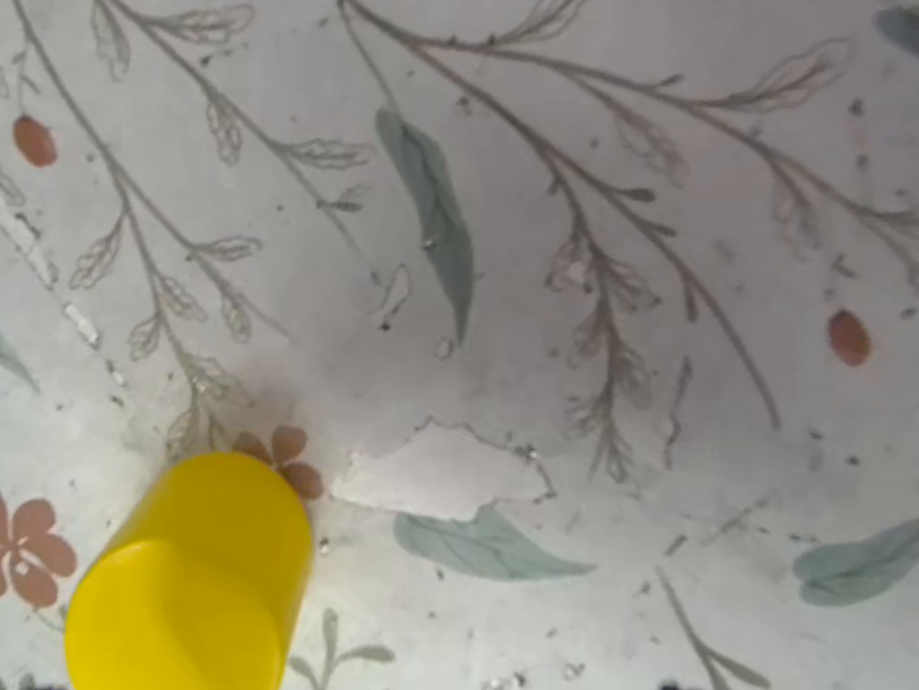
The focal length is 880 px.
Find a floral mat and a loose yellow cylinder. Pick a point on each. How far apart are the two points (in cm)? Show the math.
Floral mat: at (477, 20), depth ≈ 13.2 cm
Loose yellow cylinder: at (187, 609), depth ≈ 11.5 cm
Difference across the image ≈ 8.6 cm
Depth difference = 13.2 - 11.5 = 1.7 cm
Straight-line distance = √(difference across the image² + depth difference²) = √(8.6² + 1.7²) = 8.8 cm
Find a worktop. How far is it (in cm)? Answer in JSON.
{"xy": [342, 20], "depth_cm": 13.4}
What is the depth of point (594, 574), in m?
0.142
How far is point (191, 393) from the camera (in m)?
0.144
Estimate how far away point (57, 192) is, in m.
0.141
